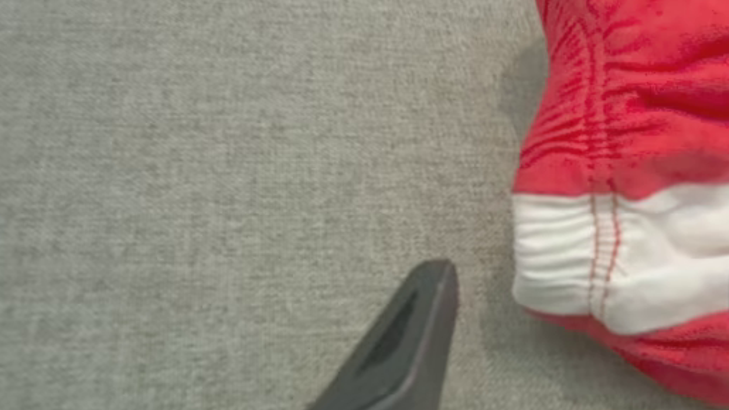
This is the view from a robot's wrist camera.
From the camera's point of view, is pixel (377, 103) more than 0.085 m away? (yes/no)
yes
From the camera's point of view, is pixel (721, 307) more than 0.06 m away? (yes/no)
yes
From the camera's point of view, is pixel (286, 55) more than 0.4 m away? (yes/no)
no
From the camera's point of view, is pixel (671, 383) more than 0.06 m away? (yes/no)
yes
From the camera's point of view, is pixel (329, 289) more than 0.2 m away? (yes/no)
no
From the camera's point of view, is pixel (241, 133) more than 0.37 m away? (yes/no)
no
